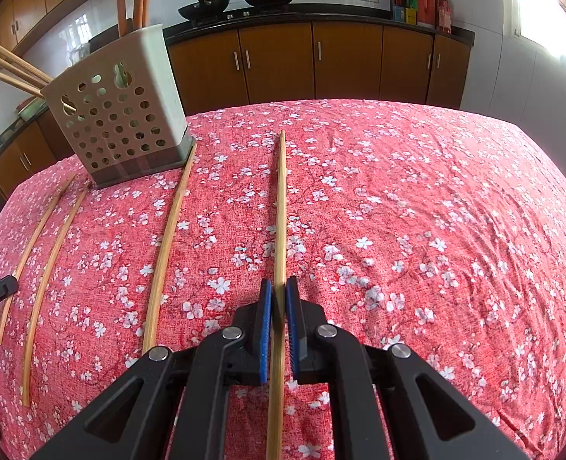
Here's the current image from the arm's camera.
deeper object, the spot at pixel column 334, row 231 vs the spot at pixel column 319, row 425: the spot at pixel column 334, row 231
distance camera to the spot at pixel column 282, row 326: 115 mm
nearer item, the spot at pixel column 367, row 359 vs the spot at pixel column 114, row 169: the spot at pixel column 367, row 359
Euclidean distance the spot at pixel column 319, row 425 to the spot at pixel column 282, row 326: 56 mm
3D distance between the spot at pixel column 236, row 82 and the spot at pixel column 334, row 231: 1279 mm
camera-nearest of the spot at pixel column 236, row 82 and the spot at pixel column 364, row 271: the spot at pixel column 364, row 271
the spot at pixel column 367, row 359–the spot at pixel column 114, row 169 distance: 276 mm
